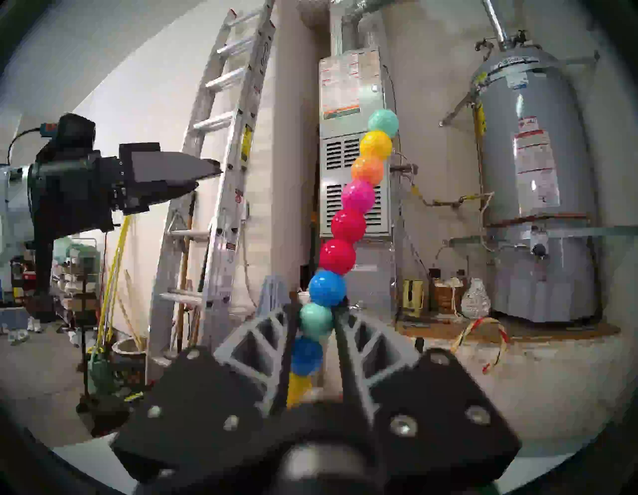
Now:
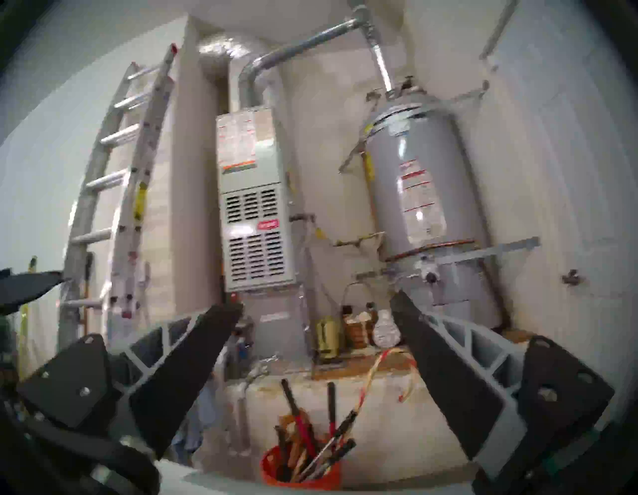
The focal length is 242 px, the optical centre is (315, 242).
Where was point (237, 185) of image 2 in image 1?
[338, 131]
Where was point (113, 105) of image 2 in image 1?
[215, 51]
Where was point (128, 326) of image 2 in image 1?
[232, 255]
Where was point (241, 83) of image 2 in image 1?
[344, 26]
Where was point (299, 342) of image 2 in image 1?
[384, 296]
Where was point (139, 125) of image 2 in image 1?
[244, 68]
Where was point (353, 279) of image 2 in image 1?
[444, 243]
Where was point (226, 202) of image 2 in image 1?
[327, 147]
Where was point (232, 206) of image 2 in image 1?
[332, 152]
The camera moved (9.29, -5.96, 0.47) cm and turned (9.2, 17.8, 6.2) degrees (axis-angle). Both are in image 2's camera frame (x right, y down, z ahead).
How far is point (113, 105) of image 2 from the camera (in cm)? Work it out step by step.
Same point in image 1: (215, 51)
Lens distortion: too large to triangulate
Depth by eye ≈ 127.2 cm
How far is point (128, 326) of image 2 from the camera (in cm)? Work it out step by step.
Same point in image 1: (232, 255)
Lens distortion: too large to triangulate
Depth by eye ≈ 86.5 cm
